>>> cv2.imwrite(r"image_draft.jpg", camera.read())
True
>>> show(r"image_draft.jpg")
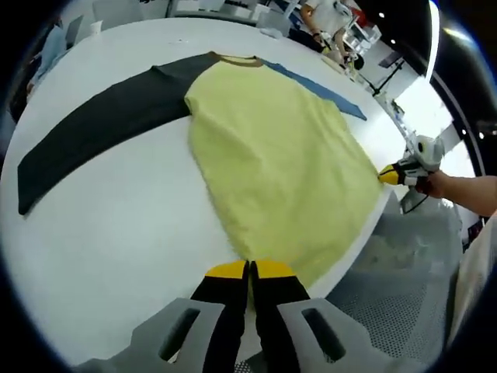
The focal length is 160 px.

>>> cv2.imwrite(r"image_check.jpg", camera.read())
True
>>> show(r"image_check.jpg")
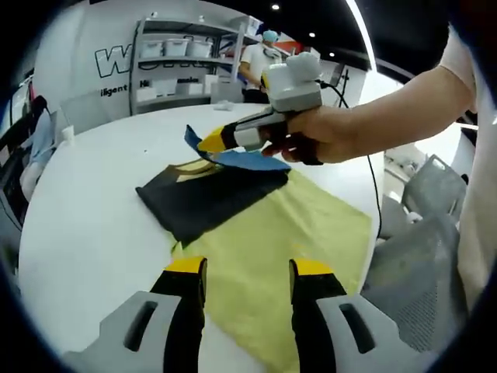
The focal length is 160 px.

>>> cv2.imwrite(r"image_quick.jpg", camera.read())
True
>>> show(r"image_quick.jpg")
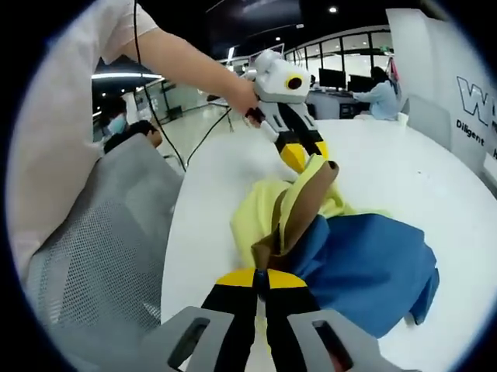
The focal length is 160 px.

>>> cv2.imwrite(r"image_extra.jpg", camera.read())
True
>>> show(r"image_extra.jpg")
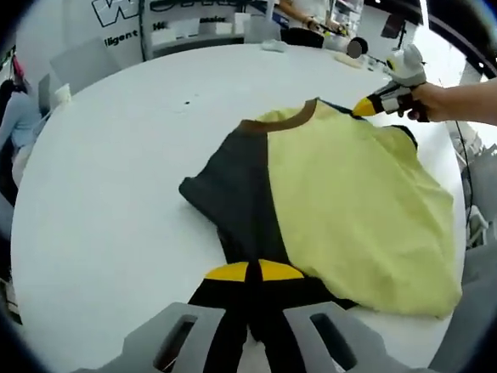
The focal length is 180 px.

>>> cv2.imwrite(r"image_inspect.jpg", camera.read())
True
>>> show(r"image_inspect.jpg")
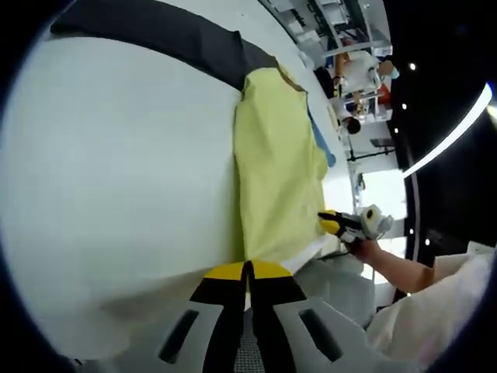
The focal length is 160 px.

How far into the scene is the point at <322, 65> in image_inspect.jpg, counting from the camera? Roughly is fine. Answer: about 175 centimetres
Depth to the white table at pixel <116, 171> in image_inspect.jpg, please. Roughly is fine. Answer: about 8 centimetres
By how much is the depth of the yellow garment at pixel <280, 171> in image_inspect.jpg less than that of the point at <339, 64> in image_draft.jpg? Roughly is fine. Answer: 110 centimetres
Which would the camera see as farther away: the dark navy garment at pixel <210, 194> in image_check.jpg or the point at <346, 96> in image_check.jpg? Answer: the point at <346, 96> in image_check.jpg
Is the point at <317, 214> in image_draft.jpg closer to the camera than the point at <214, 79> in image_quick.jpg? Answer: yes
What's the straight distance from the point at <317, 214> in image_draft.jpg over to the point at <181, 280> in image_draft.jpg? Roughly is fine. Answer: about 15 centimetres
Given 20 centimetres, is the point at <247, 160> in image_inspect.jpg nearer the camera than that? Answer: yes
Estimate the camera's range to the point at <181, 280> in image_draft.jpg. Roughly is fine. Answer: about 10 centimetres
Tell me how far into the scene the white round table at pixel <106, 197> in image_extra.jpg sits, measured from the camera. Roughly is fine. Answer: about 17 centimetres
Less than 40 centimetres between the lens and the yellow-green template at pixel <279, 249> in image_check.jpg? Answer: yes
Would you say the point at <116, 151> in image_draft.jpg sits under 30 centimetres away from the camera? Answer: yes
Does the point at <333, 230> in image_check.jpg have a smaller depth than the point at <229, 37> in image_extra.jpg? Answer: yes
